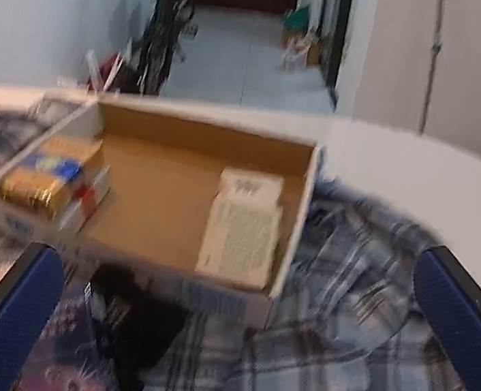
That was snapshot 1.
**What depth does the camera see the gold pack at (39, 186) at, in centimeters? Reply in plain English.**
The gold pack at (39, 186) lies at roughly 28.9 centimetres from the camera.

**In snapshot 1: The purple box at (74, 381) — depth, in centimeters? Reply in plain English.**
By my estimate, the purple box at (74, 381) is 18.4 centimetres from the camera.

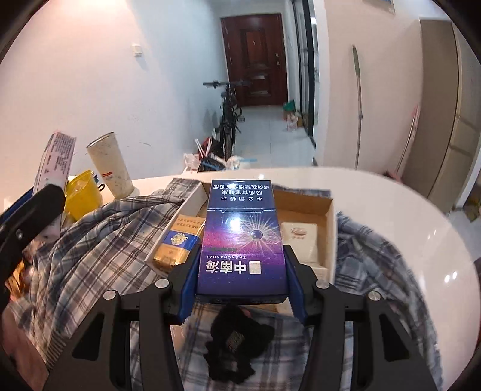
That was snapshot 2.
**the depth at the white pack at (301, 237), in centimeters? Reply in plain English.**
By my estimate, the white pack at (301, 237) is 23.5 centimetres from the camera.

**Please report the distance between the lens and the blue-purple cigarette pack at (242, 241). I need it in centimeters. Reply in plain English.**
Relative to the camera, the blue-purple cigarette pack at (242, 241) sits at a depth of 10.8 centimetres.

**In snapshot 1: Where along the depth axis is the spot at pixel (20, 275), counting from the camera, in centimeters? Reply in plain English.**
The range from the camera to the spot at pixel (20, 275) is 9.2 centimetres.

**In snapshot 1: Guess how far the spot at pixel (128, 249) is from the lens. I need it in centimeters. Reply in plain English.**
The distance from the camera to the spot at pixel (128, 249) is 31.7 centimetres.

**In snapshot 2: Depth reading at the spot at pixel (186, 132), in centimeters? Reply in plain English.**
In camera coordinates, the spot at pixel (186, 132) has a depth of 168.1 centimetres.

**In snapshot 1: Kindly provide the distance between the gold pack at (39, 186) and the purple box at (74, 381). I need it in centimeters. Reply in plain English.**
The gold pack at (39, 186) and the purple box at (74, 381) sit about 16.0 centimetres from each other.

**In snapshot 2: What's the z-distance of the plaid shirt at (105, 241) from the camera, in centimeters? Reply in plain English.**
The estimated depth of the plaid shirt at (105, 241) from the camera is 28.5 centimetres.

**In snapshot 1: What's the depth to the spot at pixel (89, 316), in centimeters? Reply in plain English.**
From the lens, the spot at pixel (89, 316) is about 20.3 centimetres away.

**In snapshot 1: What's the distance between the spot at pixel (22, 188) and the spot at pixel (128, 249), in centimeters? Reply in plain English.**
Between the spot at pixel (22, 188) and the spot at pixel (128, 249), the distance is 9.4 centimetres.

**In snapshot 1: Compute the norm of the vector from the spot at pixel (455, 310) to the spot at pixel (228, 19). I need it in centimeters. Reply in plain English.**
Going straight from the spot at pixel (455, 310) to the spot at pixel (228, 19) covers 398.9 centimetres.

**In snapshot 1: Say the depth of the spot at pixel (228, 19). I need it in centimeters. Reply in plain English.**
The camera is separated from the spot at pixel (228, 19) by 370.2 centimetres.

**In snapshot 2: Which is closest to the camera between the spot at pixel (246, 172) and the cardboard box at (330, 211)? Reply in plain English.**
Of the two, the spot at pixel (246, 172) and the cardboard box at (330, 211), the one nearest the camera is the cardboard box at (330, 211).

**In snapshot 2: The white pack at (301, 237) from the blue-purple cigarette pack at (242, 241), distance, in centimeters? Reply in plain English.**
As the crow flies, the white pack at (301, 237) to the blue-purple cigarette pack at (242, 241) is 15.2 centimetres.

